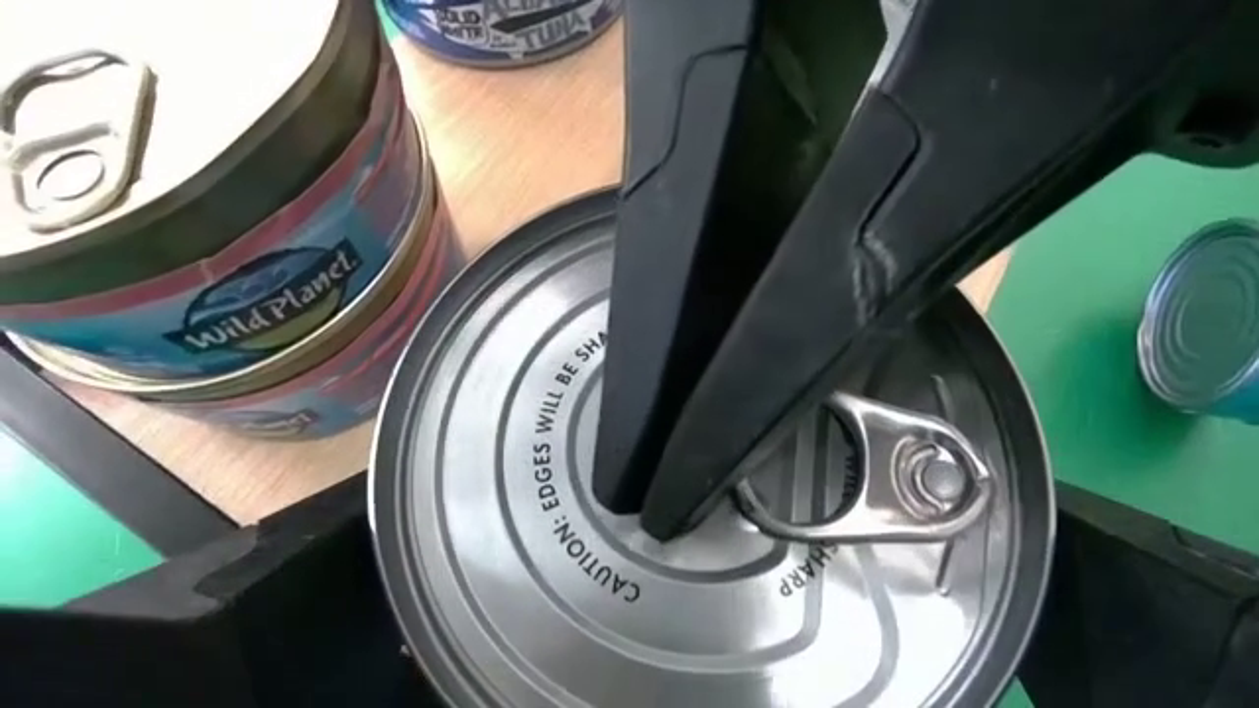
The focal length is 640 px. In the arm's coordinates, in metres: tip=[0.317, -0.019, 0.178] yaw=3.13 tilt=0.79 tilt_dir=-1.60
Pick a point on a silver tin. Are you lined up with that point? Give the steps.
Silver tin: pixel (715, 526)
Going straight down, the gripper lands at: (693, 470)
Offset right in the picture ≈ -0.001 m
Offset up in the picture ≈ -0.015 m
Picture right, in the arm's axes = (cos(yaw), sin(yaw)) = (cos(3.13), sin(3.13)) = (-1.000, 0.012)
Picture up, in the arm's axes = (-sin(yaw), cos(yaw)) = (-0.012, -1.000)
Move = offset right · picture right + offset up · picture up = -0.001 · (-1.000, 0.012) + (-0.015) · (-0.012, -1.000) = (0.001, 0.015) m
New position = tip + move = (0.317, -0.019) + (0.001, 0.015) = (0.318, -0.004) m
Distance to move = √(0.001² + 0.015²) = 0.015 m
Lined up (within 0.02 m)? 0.015 < 0.02, so yes
